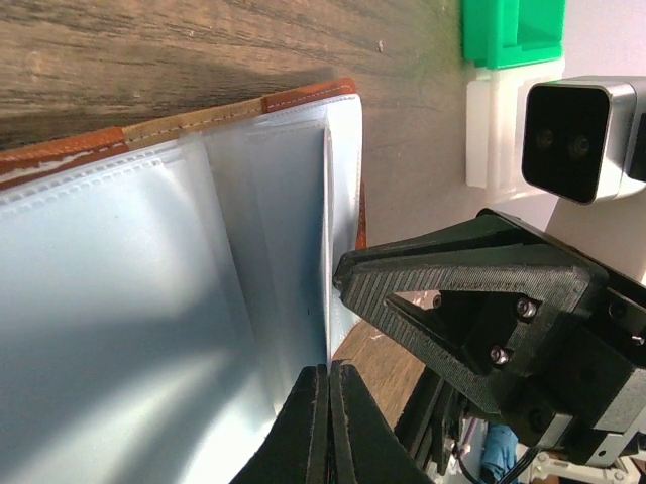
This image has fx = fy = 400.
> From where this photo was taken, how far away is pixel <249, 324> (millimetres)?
about 110 millimetres
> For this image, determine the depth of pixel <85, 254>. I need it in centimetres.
about 6.8 centimetres
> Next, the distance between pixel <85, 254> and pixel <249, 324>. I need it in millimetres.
about 51 millimetres
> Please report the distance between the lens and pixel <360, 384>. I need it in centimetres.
about 8.0 centimetres
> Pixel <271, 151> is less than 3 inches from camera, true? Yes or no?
no
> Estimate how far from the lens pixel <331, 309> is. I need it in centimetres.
about 13.9 centimetres
